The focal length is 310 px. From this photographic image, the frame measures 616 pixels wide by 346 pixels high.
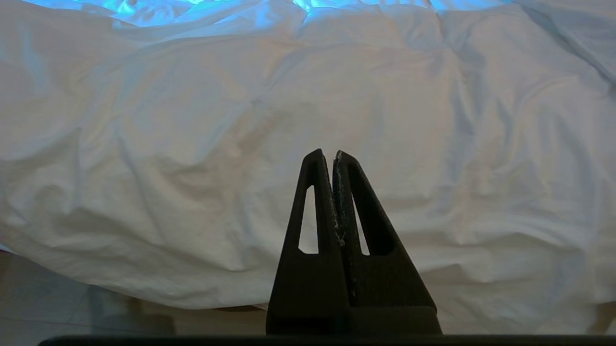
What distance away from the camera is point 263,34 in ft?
1.95

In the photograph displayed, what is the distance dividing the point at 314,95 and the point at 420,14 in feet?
1.34

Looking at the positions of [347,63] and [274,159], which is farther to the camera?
[347,63]

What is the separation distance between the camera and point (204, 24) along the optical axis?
0.64 metres

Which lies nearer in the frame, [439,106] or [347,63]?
[439,106]

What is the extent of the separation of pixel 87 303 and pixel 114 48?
2.424 feet

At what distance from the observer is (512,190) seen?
0.38 meters

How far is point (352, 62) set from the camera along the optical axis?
474mm

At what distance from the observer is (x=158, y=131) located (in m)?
0.41

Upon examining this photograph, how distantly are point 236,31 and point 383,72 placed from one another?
319 millimetres

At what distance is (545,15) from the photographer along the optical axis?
22.90 inches

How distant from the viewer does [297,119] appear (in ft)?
1.38

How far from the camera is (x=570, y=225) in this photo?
14.28 inches

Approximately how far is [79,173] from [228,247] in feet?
0.68

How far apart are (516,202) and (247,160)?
34.5 cm

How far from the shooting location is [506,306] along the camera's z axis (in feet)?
1.21

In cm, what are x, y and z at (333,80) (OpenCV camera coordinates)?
(3.5, -13.3, 44.2)

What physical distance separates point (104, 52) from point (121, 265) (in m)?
0.36

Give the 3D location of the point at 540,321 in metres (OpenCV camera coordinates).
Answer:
(0.273, 0.174, 0.362)

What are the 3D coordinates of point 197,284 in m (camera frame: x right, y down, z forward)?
(-0.141, 0.140, 0.390)

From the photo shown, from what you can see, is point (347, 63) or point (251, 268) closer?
point (251, 268)
